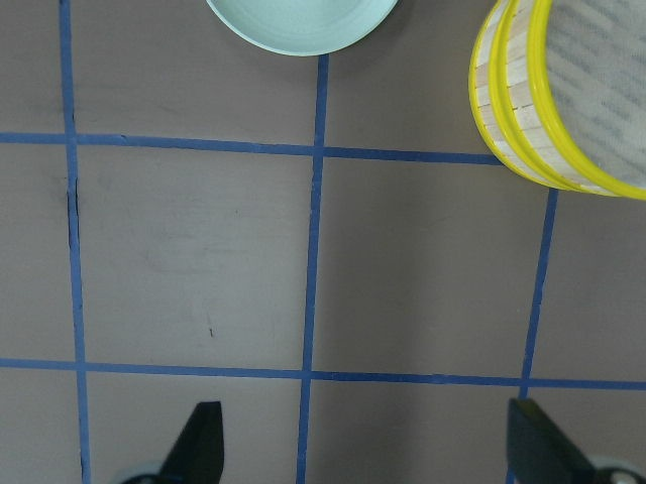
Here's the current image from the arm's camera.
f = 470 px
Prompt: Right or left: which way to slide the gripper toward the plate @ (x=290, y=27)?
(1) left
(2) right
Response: (1)

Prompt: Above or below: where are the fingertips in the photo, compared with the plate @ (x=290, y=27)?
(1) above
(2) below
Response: (2)

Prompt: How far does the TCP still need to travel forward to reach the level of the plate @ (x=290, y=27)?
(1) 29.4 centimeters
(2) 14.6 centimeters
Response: (1)

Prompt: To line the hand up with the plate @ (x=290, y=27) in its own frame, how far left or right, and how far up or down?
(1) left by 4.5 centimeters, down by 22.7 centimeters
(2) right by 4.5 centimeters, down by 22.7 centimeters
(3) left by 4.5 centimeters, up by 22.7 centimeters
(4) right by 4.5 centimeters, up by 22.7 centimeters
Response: (3)

